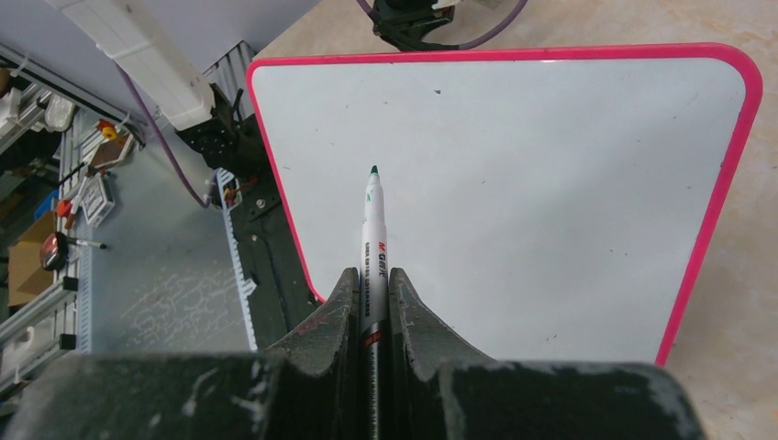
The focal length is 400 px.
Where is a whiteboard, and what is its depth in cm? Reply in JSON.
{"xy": [555, 153], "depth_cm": 23.4}
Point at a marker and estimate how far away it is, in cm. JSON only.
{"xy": [373, 268], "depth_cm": 13.4}
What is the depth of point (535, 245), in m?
0.266
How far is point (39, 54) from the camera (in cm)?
68.0
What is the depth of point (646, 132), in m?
0.206
